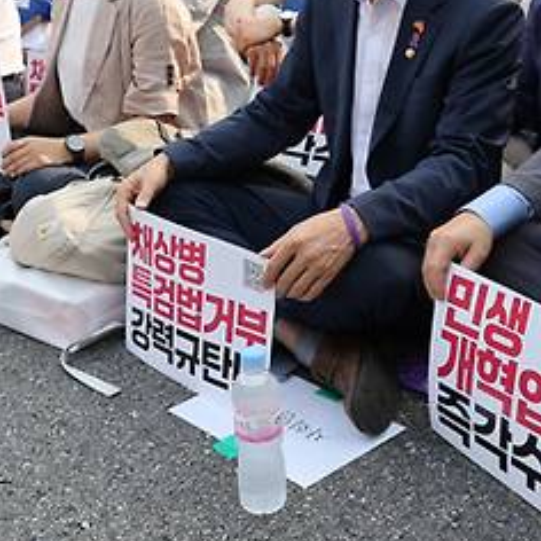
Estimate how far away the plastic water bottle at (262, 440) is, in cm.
227.7
